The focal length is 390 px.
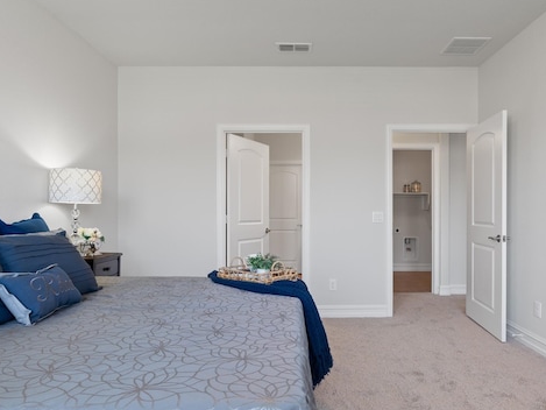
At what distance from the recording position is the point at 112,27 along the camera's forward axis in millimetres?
3359

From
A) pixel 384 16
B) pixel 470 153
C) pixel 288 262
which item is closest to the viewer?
pixel 384 16

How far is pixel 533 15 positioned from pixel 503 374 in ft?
9.01

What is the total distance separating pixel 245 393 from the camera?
994 mm

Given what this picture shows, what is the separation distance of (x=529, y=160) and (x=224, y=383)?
3.22 metres

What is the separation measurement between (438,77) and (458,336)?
8.70ft

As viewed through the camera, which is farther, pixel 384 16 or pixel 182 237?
pixel 182 237

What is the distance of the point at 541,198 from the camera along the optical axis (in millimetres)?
2966

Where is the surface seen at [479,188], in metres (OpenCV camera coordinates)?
(2.03, -0.17, 3.69)

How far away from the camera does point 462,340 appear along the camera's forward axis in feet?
10.7

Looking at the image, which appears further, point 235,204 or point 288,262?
point 288,262

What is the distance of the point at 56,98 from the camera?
3.19 meters

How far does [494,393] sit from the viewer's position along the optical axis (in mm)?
2304

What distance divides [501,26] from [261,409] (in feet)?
11.7

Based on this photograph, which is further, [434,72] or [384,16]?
[434,72]

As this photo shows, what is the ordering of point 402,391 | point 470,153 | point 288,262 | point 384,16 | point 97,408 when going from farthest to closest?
point 288,262 → point 470,153 → point 384,16 → point 402,391 → point 97,408

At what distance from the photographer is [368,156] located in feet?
13.5

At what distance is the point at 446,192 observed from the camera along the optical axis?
5.05 m

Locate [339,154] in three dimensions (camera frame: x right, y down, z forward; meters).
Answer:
(0.72, -0.55, 4.15)

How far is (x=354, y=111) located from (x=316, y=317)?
2683mm

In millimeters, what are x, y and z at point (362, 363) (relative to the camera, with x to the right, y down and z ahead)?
(664, 1170, 2818)

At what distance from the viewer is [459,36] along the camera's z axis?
3.35m

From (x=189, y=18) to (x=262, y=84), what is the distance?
121 centimetres
